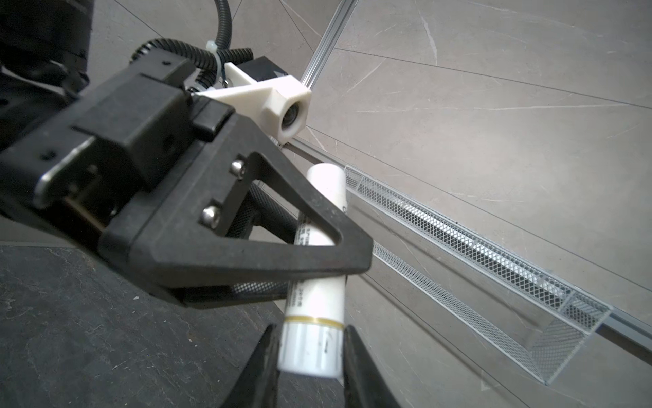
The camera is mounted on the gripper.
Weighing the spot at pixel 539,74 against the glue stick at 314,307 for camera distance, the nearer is the glue stick at 314,307.
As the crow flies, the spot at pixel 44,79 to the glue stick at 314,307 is 150 mm.
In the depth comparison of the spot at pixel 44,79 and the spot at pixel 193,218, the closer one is the spot at pixel 193,218.
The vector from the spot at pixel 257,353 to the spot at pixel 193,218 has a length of 47 mm.
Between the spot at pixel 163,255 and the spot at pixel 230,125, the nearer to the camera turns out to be the spot at pixel 163,255.
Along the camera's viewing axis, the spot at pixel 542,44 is 477 mm out.
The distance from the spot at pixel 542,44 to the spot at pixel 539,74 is 64 mm.
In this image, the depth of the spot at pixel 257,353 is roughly 77 mm.
